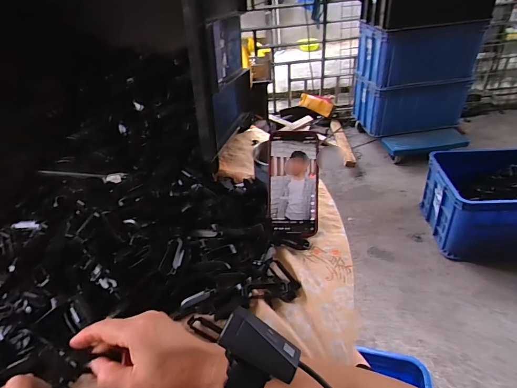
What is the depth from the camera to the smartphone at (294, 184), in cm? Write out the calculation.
Edges: (294, 131), (292, 234)
Physical size across the line of sight ≈ 15.8 cm
Size in the image = √((294 − 292)² + (234 − 131)²) = 103 px
Focal length ≈ 340 px
Depth = focal length × physical size / size in the image = 340 × 15.8 / 103 = 52.2 cm
